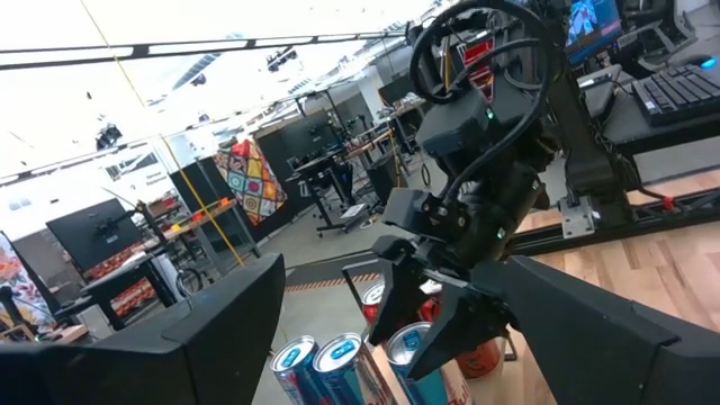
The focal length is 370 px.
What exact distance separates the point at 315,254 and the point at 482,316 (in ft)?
12.908

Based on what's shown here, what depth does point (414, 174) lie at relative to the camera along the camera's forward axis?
501.2cm

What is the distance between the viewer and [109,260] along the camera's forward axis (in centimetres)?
284.9

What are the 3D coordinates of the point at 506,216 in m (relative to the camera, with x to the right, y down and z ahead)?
(0.122, 0.009, 0.309)

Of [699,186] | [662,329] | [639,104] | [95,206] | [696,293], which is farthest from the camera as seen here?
[95,206]

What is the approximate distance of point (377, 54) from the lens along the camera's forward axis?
575.1 centimetres

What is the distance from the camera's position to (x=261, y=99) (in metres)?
5.485

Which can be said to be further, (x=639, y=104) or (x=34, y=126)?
(x=34, y=126)

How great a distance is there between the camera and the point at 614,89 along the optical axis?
45.19 inches

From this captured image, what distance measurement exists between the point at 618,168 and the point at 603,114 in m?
0.460

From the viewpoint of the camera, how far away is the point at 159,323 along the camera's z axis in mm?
64

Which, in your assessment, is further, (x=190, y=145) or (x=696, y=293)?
(x=190, y=145)

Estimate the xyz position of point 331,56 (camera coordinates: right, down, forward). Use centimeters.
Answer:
(-49.5, -231.3, 564.5)

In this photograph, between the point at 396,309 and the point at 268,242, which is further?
the point at 268,242

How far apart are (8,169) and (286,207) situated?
10.842ft

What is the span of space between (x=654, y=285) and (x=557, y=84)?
0.308 m

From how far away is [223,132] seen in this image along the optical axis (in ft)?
18.054

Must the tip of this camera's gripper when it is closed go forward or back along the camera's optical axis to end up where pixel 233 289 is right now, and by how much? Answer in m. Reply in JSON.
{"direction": "back", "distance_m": 0.030}

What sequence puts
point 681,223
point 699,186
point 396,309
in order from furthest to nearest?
point 699,186
point 681,223
point 396,309

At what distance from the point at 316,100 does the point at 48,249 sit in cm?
381.3

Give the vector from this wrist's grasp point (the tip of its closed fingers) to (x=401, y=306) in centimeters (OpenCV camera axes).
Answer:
(2.5, 7.5, 23.2)

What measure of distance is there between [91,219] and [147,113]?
8.531ft

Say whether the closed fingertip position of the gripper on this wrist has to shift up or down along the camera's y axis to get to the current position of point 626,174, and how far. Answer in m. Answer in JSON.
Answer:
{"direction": "up", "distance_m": 0.068}

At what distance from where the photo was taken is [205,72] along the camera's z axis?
5.186m

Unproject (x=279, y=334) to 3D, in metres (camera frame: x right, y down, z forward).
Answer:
(-0.646, 0.995, 2.805)

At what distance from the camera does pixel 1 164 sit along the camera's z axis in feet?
12.585

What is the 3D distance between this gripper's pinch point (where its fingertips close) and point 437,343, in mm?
181
